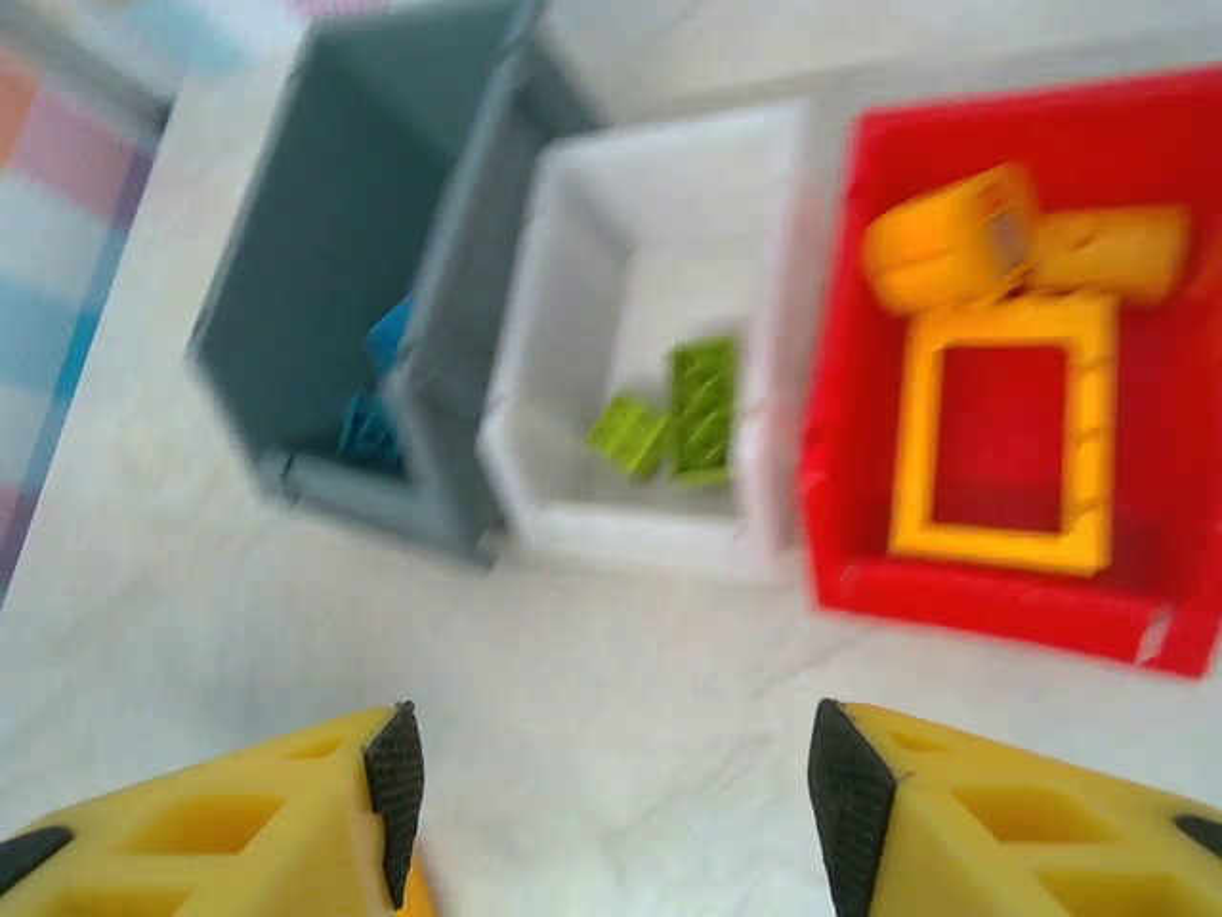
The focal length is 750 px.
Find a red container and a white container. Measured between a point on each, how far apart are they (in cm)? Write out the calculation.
Red container: at (1135, 142), depth ~ 24.2 cm
White container: at (673, 234), depth ~ 37.6 cm
Difference in the image plane ~ 13.9 cm
Depth difference = 37.6 - 24.2 = 13.4 cm
Straight-line distance = sqrt(difference in the image plane**2 + depth difference**2) = sqrt(13.9**2 + 13.4**2) = 19.3 cm
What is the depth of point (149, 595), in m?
0.517
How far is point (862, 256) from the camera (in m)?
0.261
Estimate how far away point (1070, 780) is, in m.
0.069
